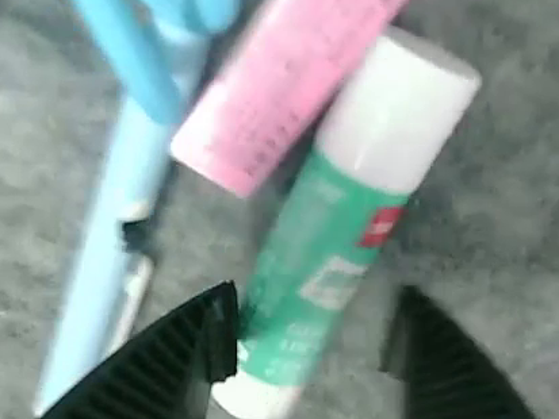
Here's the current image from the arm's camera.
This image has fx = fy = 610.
If I put my fingers on the right side of the glue stick at [367, 169], from the camera's view, are they between the glue stick at [367, 169] and the pen at [103, 250]?
=> no
To keep a napkin apart from the pen at [103, 250], which side of the photo, left or right, should it be placed on?
=> right
